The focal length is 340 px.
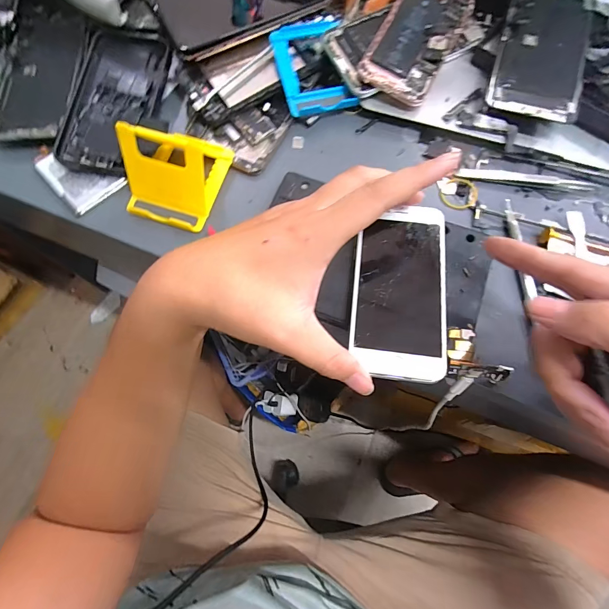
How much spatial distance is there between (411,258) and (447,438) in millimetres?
788

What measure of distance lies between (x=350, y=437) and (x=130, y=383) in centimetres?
78.2

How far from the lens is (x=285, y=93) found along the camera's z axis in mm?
314

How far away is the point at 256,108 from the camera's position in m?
0.317

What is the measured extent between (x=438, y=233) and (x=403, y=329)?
8.4cm

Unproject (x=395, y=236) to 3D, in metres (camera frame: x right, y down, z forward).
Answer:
(0.070, -0.052, 0.262)

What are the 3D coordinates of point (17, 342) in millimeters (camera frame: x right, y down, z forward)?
(-837, 112, 994)

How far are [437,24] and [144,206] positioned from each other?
31.3 cm

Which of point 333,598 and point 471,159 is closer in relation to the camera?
point 471,159

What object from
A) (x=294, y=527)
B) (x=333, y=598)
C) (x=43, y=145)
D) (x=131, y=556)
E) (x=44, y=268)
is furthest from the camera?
(x=44, y=268)

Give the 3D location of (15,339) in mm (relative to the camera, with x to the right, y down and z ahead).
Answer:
(-846, 102, 997)

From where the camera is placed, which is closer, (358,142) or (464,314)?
(464,314)

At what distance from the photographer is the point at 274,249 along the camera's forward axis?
0.199 meters

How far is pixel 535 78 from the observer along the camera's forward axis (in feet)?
0.976

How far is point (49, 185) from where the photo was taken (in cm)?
29.8

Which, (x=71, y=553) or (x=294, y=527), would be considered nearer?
(x=71, y=553)

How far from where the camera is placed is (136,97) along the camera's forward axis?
0.310 m

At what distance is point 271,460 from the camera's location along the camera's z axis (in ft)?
2.943

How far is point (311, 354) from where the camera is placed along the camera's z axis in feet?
0.673

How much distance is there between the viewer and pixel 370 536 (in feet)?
1.491

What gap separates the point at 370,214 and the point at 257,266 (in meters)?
0.074

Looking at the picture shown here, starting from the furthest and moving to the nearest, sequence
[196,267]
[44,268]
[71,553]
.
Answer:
[44,268], [71,553], [196,267]

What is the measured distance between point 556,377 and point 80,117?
0.411 metres
